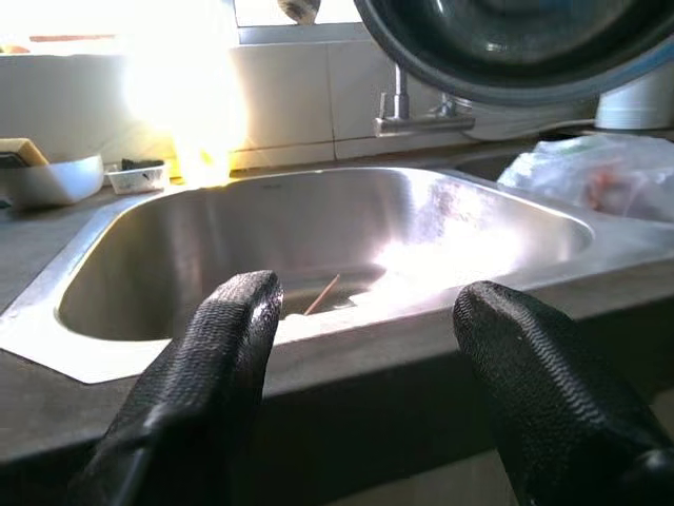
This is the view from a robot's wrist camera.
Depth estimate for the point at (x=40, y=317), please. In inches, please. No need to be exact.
It's about 11 inches away.
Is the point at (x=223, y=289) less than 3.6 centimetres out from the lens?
no
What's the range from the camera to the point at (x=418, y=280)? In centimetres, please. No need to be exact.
Its depth is about 66 centimetres.
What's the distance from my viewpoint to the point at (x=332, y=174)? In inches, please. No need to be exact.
Somewhere near 27 inches.
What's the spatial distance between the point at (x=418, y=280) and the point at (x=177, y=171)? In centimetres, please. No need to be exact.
The distance is about 41 centimetres.
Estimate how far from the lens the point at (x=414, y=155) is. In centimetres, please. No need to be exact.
74 centimetres.
